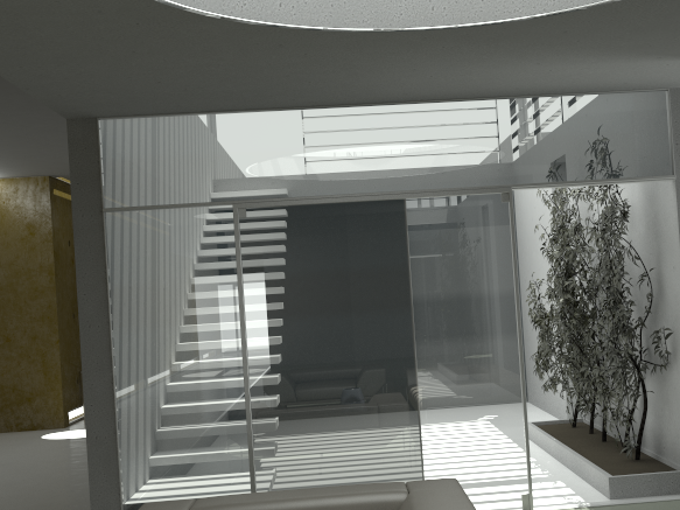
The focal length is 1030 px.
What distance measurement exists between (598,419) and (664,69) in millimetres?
4024

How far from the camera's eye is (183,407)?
6.63 metres

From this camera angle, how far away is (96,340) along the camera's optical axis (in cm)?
665

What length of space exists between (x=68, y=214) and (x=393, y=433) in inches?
364

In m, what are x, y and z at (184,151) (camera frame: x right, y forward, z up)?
(-0.98, 6.70, 0.66)

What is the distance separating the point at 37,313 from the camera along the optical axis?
1379 cm

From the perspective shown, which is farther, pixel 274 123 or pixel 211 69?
pixel 274 123

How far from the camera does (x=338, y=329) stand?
260 inches

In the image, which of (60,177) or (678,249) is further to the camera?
(60,177)

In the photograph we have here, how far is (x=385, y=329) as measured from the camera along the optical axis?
6613mm

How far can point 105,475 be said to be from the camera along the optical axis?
6.62 meters

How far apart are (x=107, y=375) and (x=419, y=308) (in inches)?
79.2

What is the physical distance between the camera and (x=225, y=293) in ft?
21.9

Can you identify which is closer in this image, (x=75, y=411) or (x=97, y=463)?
(x=97, y=463)

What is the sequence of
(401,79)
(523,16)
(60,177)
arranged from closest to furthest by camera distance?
(523,16) < (401,79) < (60,177)

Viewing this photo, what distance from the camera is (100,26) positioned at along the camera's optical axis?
4585 mm

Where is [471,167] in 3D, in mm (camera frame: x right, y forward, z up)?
(858, 6698, 569)

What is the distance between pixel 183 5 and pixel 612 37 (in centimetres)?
224

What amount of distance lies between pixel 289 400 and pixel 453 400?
3.42ft

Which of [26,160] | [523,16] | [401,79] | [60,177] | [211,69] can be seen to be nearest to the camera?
[523,16]

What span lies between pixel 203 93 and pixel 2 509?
3995mm

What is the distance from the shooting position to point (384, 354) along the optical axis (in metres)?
6.61

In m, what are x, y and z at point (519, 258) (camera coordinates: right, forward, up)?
(2.23, 12.71, -0.04)
